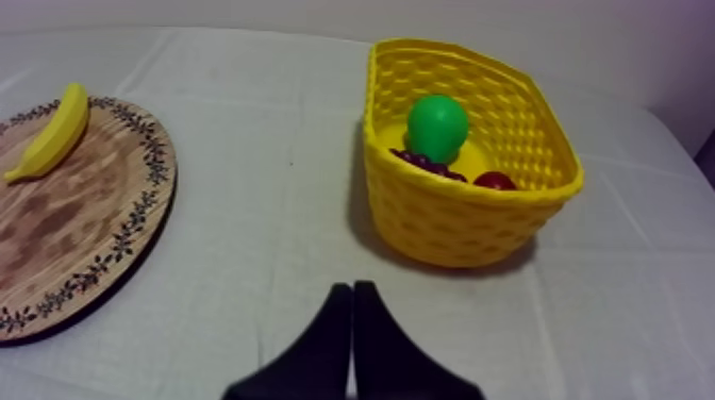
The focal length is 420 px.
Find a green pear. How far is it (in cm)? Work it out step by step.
Pixel: (436, 127)
Endpoints: (408, 114), (465, 141)
Size in the image = √((465 − 408)² + (141 − 114)²) = 63 px
Actual size ≈ 6.1 cm
Depth = focal length × actual size / size in the image = 420 × 6.1 / 63 = 40.7 cm
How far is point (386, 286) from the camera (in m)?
0.314
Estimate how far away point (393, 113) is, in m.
0.429
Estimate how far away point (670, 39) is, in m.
0.598
